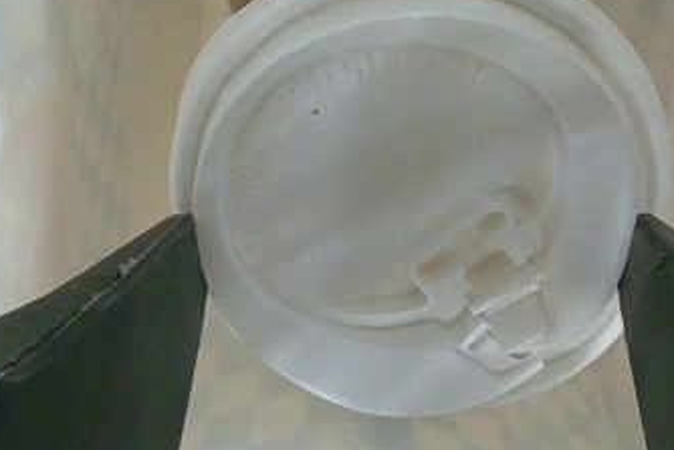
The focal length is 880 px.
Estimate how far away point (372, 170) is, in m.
0.141
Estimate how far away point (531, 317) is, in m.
0.151
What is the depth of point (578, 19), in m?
0.135
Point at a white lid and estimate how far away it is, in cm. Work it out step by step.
Position in the image: (422, 150)
Edge pixels: (251, 4), (600, 354)
Size in pixels = √((600 − 251)² + (354 − 4)²) = 494 px
Physical size ≈ 8.6 cm
Distance from the camera = focal length × physical size ÷ size in pixels = 880 × 8.6 ÷ 494 = 15.3 cm
